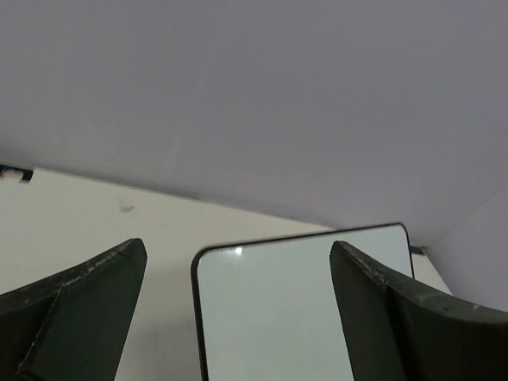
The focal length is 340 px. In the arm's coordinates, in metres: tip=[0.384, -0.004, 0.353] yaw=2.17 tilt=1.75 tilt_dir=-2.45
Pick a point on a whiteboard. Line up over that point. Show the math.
Whiteboard: pixel (274, 355)
Going straight down, the gripper lands: below the picture
Offset right in the picture: about 0.144 m
Offset up in the picture: about 0.085 m
Picture right, in the arm's axes = (cos(yaw), sin(yaw)) = (cos(2.17), sin(2.17)) = (-0.564, 0.826)
Picture up, in the arm's axes = (-sin(yaw), cos(yaw)) = (-0.826, -0.564)
Move = offset right * picture right + offset up * picture up = 0.144 * (-0.564, 0.826) + 0.085 * (-0.826, -0.564) = (-0.151, 0.071) m
New position = tip + move = (0.384, -0.004) + (-0.151, 0.071) = (0.233, 0.067) m
Distance to move = sqrt((-0.151)^2 + 0.071^2) = 0.167 m
Lined up before moving (within 0.02 m)? 0.167 >= 0.02, so no
